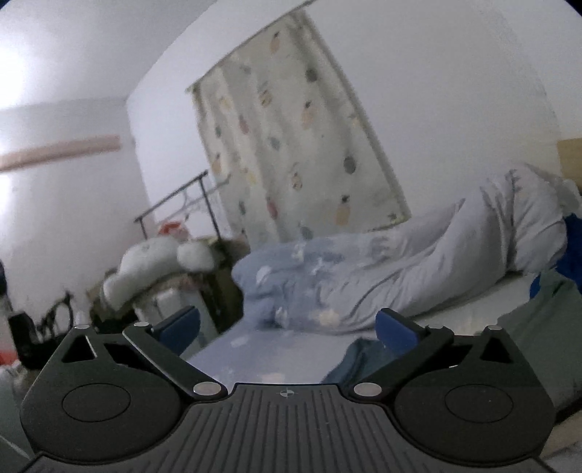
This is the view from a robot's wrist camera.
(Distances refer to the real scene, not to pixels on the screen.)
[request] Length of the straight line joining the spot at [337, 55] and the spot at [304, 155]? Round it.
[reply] Best guess: 61cm.
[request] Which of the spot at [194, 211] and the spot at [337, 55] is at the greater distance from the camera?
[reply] The spot at [194, 211] is further.
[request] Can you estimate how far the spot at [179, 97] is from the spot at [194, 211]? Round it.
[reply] It comes to 93cm.
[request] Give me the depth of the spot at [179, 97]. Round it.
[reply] The depth is 177cm.
